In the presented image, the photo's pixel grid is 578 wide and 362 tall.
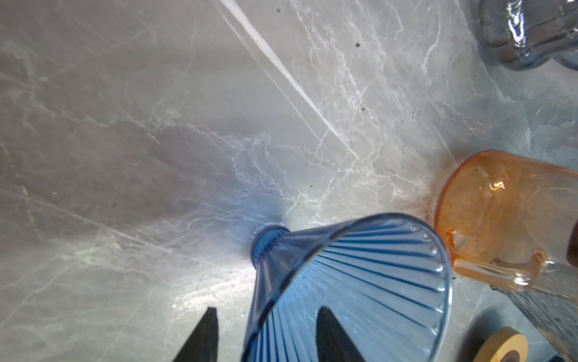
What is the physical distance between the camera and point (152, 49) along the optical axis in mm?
106

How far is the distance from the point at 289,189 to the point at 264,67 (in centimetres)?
6.8

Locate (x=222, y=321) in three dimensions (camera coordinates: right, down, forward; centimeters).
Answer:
(-4.3, 8.3, 14.6)

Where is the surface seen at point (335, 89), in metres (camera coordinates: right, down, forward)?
(0.029, -0.054, 0.156)

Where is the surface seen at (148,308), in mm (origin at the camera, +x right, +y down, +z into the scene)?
(-78, 65, 124)

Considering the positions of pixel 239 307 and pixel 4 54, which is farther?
pixel 239 307

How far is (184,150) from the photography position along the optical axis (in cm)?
12.0

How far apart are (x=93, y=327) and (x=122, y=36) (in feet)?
0.437

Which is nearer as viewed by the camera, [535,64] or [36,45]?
[36,45]

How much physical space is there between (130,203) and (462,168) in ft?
0.793

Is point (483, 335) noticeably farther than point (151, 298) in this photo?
Yes

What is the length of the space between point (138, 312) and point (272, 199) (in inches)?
3.71

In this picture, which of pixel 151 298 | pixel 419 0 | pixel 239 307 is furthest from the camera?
pixel 419 0

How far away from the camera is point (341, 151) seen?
16.6cm

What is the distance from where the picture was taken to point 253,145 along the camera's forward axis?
0.449 feet

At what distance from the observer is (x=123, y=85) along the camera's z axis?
103 millimetres

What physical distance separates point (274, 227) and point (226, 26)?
0.356 ft

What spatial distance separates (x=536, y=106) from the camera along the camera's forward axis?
0.895 feet

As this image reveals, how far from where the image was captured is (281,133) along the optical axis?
14.4cm

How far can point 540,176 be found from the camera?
18.0 cm

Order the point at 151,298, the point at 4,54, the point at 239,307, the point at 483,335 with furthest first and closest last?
the point at 483,335
the point at 239,307
the point at 151,298
the point at 4,54

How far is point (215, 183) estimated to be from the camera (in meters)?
0.130

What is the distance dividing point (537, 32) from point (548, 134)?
0.171 m
